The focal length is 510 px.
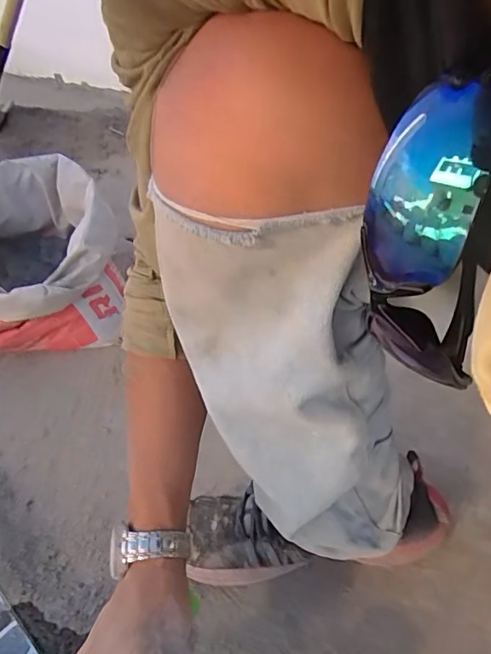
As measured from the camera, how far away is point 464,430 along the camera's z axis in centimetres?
65.1

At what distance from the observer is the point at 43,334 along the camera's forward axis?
2.551ft

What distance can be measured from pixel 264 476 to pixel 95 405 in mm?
413

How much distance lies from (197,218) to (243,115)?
0.162 feet

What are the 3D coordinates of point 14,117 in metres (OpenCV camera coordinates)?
(-0.662, -0.593, 1.499)

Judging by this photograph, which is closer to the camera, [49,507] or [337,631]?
[337,631]

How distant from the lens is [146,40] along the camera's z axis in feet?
0.814

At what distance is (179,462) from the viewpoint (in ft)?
1.266

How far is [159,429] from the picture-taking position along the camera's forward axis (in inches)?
15.09

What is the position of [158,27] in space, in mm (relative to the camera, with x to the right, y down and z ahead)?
(-39, -131, 240)

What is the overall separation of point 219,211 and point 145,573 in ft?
0.828

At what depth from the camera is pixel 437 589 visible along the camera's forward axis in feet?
1.621

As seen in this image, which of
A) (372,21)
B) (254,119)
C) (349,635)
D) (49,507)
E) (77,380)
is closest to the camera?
(372,21)

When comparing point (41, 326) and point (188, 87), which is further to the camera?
point (41, 326)

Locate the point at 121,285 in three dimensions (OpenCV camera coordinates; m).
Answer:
(-0.207, -0.067, 0.848)

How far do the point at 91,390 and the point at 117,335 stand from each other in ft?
0.370

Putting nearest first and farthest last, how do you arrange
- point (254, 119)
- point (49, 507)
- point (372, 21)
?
point (372, 21) < point (254, 119) < point (49, 507)

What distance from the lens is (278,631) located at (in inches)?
18.41

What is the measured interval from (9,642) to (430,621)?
15.78 inches

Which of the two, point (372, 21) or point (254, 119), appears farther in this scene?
point (254, 119)

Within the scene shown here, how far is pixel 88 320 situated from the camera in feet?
2.583

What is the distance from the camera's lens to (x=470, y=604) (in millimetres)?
485

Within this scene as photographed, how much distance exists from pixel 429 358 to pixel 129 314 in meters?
0.262
